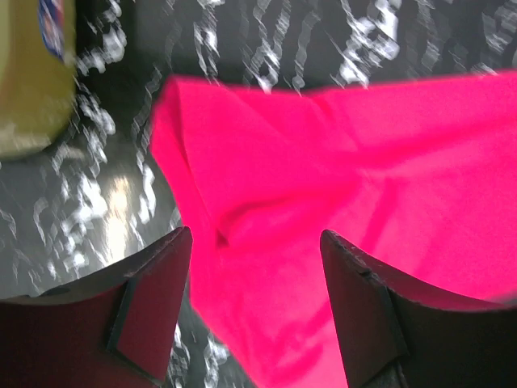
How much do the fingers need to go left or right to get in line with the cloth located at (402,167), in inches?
My estimate is 6.7 in right.
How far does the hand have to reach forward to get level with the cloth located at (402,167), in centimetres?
Approx. 18.8 cm.
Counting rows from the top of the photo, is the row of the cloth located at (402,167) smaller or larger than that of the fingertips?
The row number is smaller for the cloth located at (402,167).
